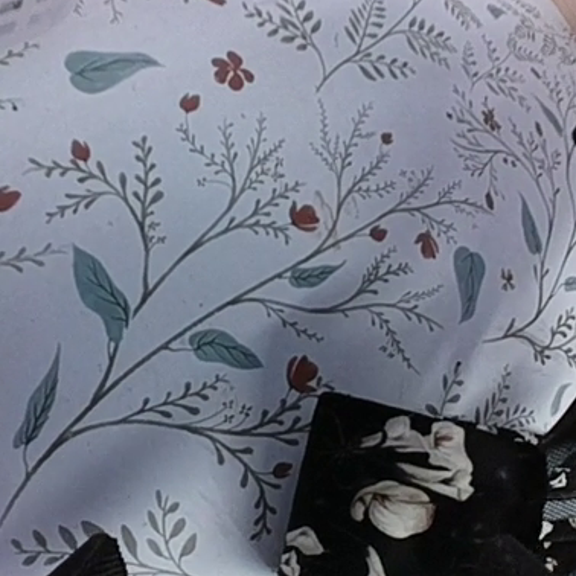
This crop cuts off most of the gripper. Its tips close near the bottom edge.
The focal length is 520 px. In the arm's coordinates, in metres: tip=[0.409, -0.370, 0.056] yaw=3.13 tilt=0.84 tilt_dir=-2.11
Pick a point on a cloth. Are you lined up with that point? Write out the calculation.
Cloth: pixel (282, 176)
Spot straight below the gripper: (213, 525)
Error right in the picture ~ 0.022 m
Error up in the picture ~ 0.112 m
Picture right, in the arm's axes = (cos(yaw), sin(yaw)) = (cos(3.13), sin(3.13)) = (-1.000, 0.012)
Picture up, in the arm's axes = (-sin(yaw), cos(yaw)) = (-0.012, -1.000)
Move = error right * picture right + error up * picture up = 0.022 * (-1.000, 0.012) + 0.112 * (-0.012, -1.000) = (-0.023, -0.112) m
New position = tip + move = (0.409, -0.370) + (-0.023, -0.112) = (0.386, -0.482) m
Length of the move = sqrt((-0.023)**2 + (-0.112)**2) = 0.114 m
Lined up (within 0.02 m)? 0.114 >= 0.02, so no
